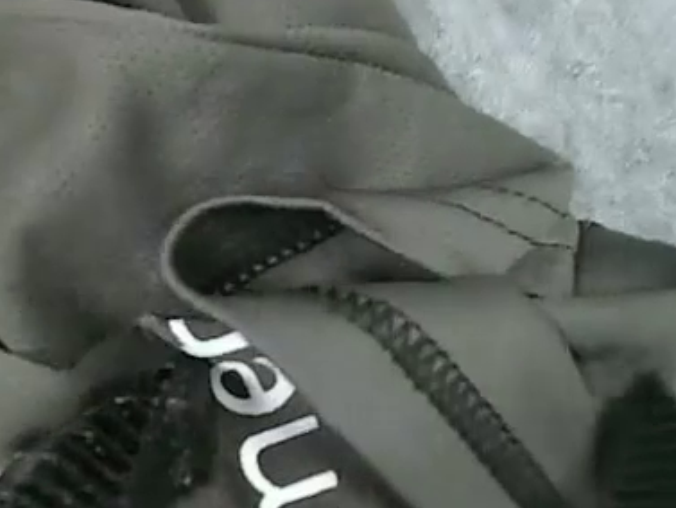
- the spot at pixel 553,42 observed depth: 15.2 cm
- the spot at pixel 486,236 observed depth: 13.4 cm
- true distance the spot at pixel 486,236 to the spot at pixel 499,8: 4.4 cm
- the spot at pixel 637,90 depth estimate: 15.6 cm
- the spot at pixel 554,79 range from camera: 15.3 cm
